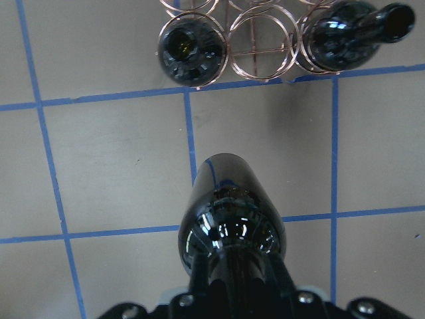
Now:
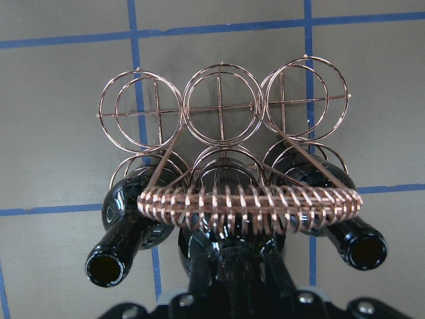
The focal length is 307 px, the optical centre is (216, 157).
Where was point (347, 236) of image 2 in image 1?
[378, 16]
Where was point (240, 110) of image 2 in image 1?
out of view
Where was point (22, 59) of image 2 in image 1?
out of view
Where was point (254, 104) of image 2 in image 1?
out of view
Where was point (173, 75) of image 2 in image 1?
out of view
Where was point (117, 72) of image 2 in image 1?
out of view
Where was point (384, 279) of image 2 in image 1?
[401, 157]
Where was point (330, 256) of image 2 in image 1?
[350, 136]
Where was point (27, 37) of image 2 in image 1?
out of view
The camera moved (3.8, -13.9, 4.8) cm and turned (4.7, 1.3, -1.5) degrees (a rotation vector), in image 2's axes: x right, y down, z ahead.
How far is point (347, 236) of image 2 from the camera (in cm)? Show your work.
Same point in image 1: (378, 16)
Lens distortion: small
With the camera's turn undone = (378, 16) rotated by (-4.7, -1.3, 1.5) degrees = (367, 51)
Shift in y = 51 - 236 = -185 px
Pixels from centre = 51 - 157 = -106 px
Depth = (focal length * move down - pixels from centre * move ahead) / shift = (307 * (-13.9) - (-106) * 4.8) / (-185) = (-4267.3 - (-508.8)) / (-185) = -3758.5 / (-185) = 20.3 cm
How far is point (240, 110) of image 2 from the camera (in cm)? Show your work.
Same point in image 1: out of view, so can't triangulate
Depth: about 43.4 cm
